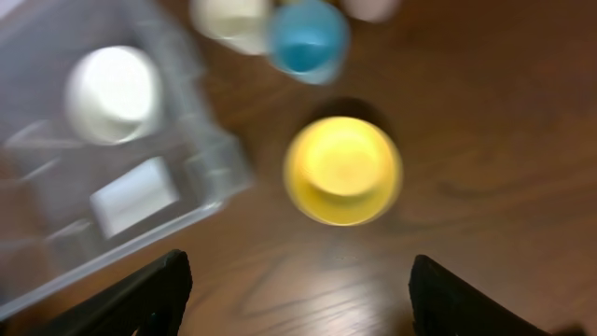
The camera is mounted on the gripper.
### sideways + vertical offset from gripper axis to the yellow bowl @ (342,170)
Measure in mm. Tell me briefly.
Go 56 millimeters to the right and 87 millimeters down.

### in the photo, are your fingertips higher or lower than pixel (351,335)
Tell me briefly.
In the photo, the fingertips appear higher than pixel (351,335).

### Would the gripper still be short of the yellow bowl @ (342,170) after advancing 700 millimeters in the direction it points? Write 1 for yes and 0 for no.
0

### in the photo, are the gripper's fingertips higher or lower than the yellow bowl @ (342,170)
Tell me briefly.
The gripper's fingertips are lower in the photo.

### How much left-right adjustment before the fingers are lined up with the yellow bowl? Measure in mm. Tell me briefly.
Best guess: 56 millimeters to the right.

